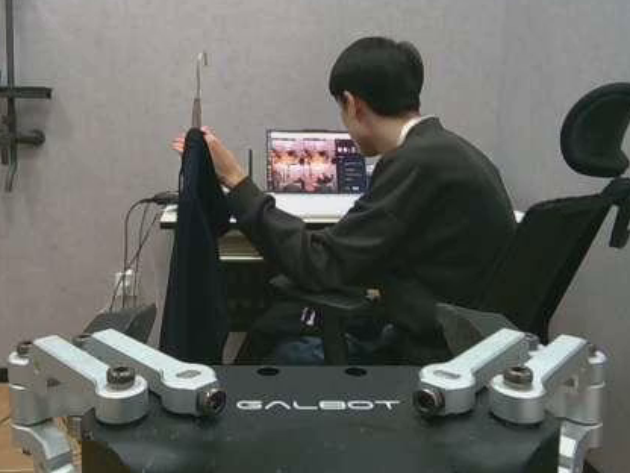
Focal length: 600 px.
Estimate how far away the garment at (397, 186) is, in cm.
120.6
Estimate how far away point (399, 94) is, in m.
1.242
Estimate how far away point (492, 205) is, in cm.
116.8
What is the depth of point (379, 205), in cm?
111.1
